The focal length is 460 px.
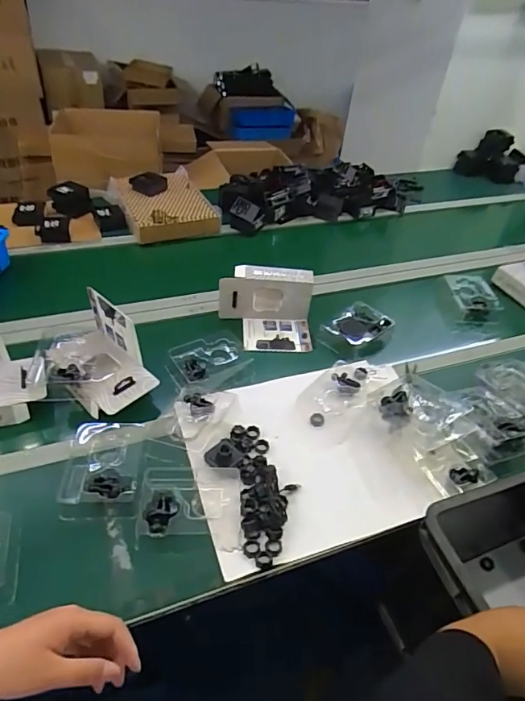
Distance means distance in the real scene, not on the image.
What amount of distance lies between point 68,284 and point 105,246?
0.158 metres

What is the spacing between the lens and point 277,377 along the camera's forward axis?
1.007 meters

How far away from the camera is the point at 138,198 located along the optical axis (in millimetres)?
1567

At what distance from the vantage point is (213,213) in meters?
1.460

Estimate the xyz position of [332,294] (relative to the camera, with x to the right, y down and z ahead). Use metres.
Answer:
(0.195, -0.157, 1.301)

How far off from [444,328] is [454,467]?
0.604 m

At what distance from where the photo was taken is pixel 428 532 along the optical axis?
742mm

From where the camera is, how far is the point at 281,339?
1.118 m

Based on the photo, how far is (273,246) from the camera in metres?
1.601

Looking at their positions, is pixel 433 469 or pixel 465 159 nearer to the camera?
pixel 433 469

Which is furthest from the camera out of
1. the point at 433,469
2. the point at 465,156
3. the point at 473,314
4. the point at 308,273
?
the point at 465,156

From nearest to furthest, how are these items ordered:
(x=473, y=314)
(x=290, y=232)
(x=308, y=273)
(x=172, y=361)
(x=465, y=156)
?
1. (x=172, y=361)
2. (x=308, y=273)
3. (x=473, y=314)
4. (x=290, y=232)
5. (x=465, y=156)

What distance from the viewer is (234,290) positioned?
109.9 centimetres

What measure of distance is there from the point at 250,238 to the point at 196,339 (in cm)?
59.5

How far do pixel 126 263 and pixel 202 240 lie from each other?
0.246 m

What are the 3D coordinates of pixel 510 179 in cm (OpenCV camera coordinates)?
(106.0, -73.2, 198.9)

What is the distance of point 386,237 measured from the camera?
174.7cm

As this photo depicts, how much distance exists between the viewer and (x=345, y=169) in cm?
168.8

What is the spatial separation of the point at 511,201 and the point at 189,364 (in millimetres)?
1720

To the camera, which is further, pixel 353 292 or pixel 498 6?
pixel 498 6

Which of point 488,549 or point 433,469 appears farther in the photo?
point 488,549

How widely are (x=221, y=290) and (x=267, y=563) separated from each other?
24.35 inches

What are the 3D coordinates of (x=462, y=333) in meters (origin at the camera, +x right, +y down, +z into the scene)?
(0.542, -0.047, 1.258)
